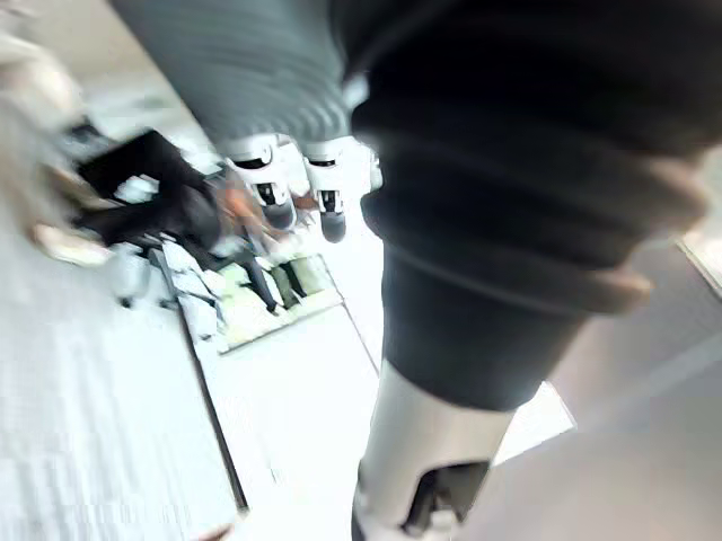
1. camera to point (354, 123) distance pls
Answer in a sentence.
The distance from the camera to point (354, 123) is 0.053 m.
2. I'd like to know which is nearer the camera: point (245, 126) or point (159, 52). Answer in a sentence.
Of the two, point (245, 126) and point (159, 52), the one nearest the camera is point (159, 52).
3. What's farther from the viewpoint: point (505, 36) or point (433, 516)? Answer in a sentence.
Seen from the camera, of point (505, 36) and point (433, 516) the further one is point (433, 516).
4. Is point (390, 361) more distant from the camera than 0.096 m?
Nope.
5. Estimate depth: point (476, 469). Answer in a sentence.
Point (476, 469) is at a depth of 0.064 m.
